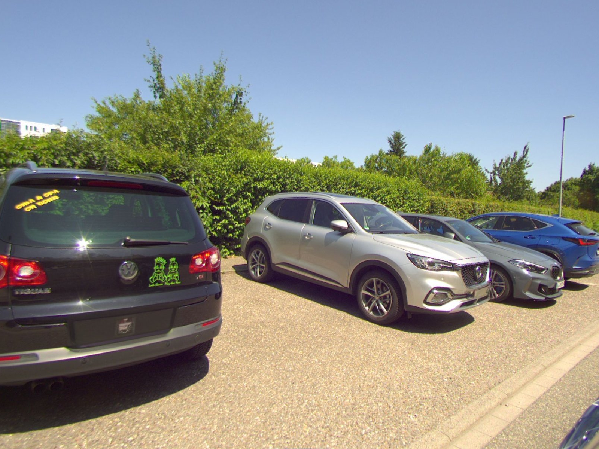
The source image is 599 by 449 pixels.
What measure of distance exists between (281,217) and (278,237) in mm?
384

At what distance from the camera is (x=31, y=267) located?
7.26 feet

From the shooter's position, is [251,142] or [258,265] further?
[251,142]

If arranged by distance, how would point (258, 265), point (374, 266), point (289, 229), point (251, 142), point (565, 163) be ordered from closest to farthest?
point (374, 266) < point (289, 229) < point (258, 265) < point (251, 142) < point (565, 163)

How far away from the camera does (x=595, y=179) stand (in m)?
71.4

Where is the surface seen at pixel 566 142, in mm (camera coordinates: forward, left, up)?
(25269, -18433, 5438)

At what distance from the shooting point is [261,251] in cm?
680

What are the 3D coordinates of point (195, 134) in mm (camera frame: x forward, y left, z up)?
(10734, 2984, 2487)

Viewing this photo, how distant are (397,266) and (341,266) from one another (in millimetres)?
933

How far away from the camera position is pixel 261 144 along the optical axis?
13253 mm

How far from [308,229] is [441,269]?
2176mm

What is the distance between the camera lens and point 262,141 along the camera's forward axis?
13.8 meters

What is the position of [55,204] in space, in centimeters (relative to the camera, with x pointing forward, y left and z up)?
(227, 147, 11)

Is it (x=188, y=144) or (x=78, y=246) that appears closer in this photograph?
(x=78, y=246)

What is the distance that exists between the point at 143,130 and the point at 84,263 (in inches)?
334

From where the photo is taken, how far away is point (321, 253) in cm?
564

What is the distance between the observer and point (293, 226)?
20.4 ft

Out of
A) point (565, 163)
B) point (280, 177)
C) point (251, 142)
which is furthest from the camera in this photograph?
point (565, 163)

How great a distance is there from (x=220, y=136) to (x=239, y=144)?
84cm

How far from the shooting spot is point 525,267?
6226 millimetres

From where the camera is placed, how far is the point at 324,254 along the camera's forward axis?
18.4ft

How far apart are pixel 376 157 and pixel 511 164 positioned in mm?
14941

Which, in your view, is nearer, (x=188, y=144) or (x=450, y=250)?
(x=450, y=250)
